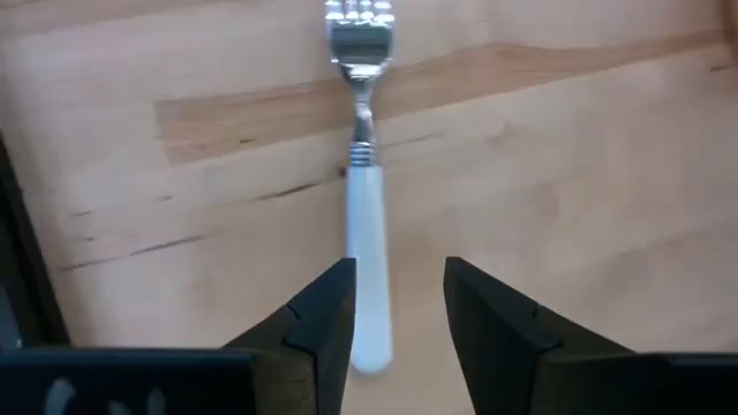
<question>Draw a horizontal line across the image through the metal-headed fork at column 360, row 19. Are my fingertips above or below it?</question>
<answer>In the image, the fingertips are below the metal-headed fork at column 360, row 19.</answer>
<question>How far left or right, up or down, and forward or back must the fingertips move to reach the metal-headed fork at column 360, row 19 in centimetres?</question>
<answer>The move that takes the tool tip to the metal-headed fork at column 360, row 19, in its own frame, is 1.4 centimeters left, 7.5 centimeters up and 5.4 centimeters forward.</answer>
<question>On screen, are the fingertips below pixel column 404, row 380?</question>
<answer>No.</answer>
